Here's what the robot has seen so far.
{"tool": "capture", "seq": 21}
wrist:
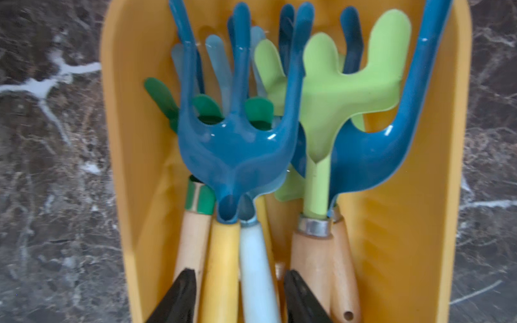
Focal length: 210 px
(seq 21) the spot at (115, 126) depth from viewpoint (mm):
93
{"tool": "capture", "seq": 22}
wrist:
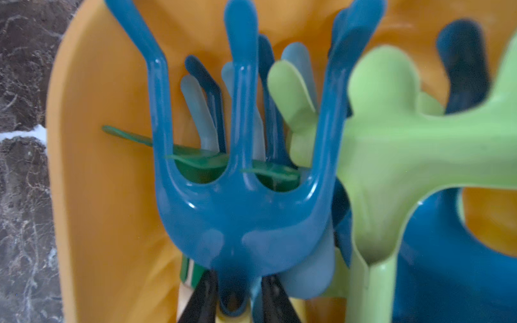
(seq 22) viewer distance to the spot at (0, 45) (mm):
131
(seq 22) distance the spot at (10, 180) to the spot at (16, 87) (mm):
64
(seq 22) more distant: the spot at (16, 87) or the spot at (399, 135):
spot at (16, 87)
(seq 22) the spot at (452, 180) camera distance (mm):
69
